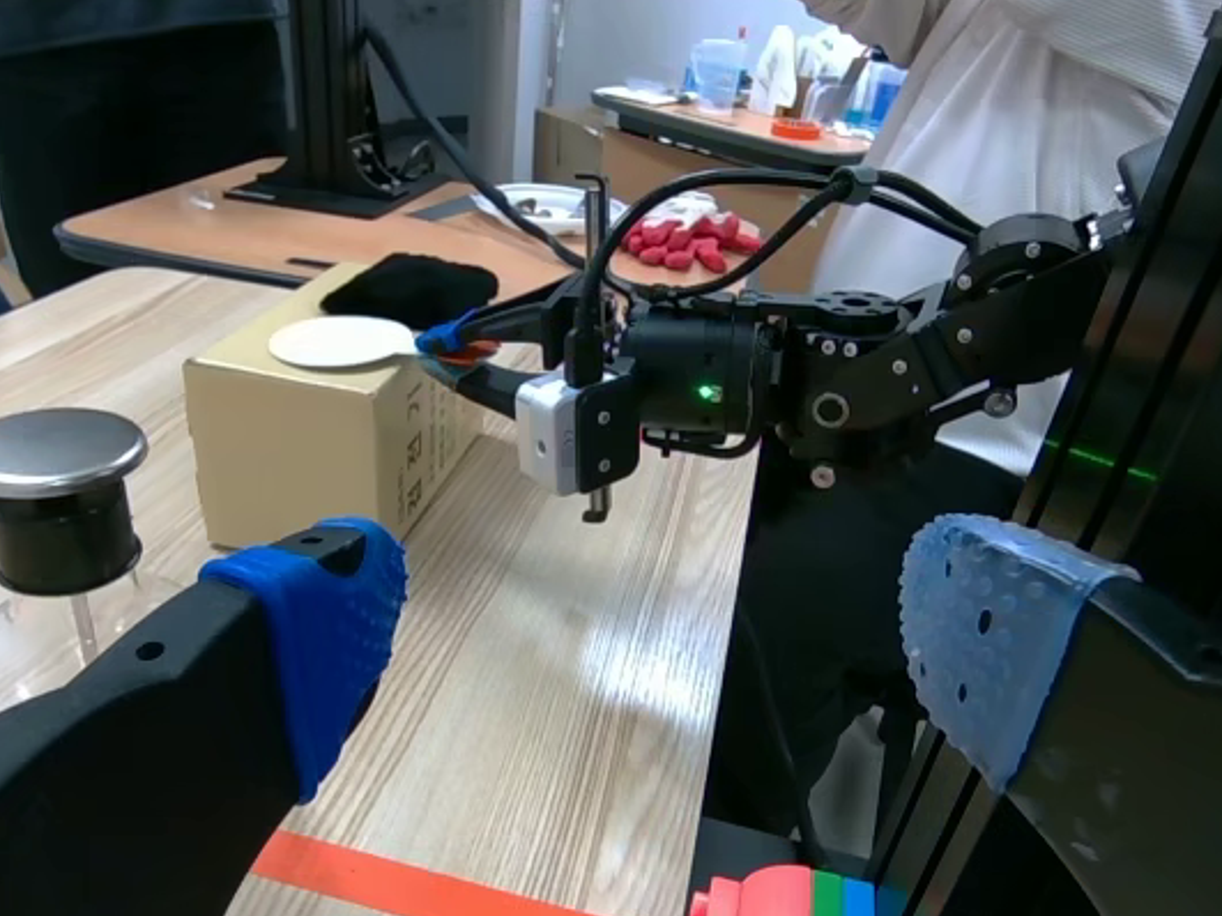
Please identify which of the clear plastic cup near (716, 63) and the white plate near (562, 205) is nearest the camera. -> the white plate
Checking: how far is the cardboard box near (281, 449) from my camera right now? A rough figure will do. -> 437 mm
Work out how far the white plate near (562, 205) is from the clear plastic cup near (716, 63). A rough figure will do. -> 1042 mm
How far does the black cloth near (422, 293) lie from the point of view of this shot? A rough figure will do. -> 496 mm
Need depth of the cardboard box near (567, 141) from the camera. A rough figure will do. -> 2313 mm
